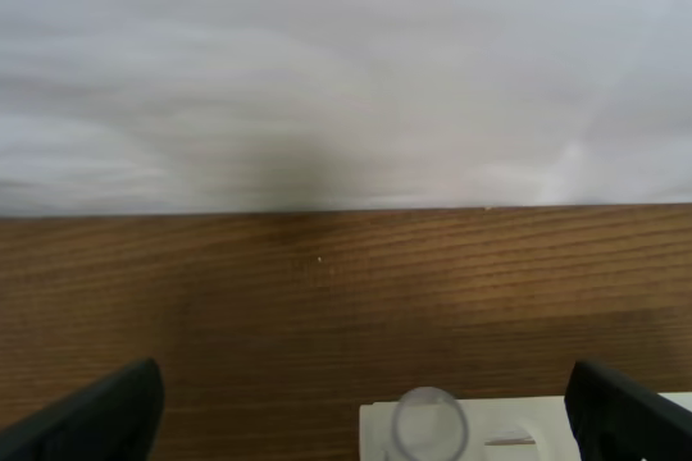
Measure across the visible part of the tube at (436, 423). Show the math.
Actual span ≈ 3.8 cm
Edge pixels: (390, 423), (467, 423)
Span in pixels = 467 - 390 = 77 px
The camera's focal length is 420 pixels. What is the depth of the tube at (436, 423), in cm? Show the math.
Depth = focal length * actual span / span in pixels = 420 * 3.8 / 77 = 20.7 cm
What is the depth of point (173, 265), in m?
0.260
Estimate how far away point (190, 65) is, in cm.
19.3
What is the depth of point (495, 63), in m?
0.198
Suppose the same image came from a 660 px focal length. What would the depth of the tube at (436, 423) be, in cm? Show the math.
Depth = focal length * actual span / span in pixels = 660 * 3.8 / 77 = 32.6 cm
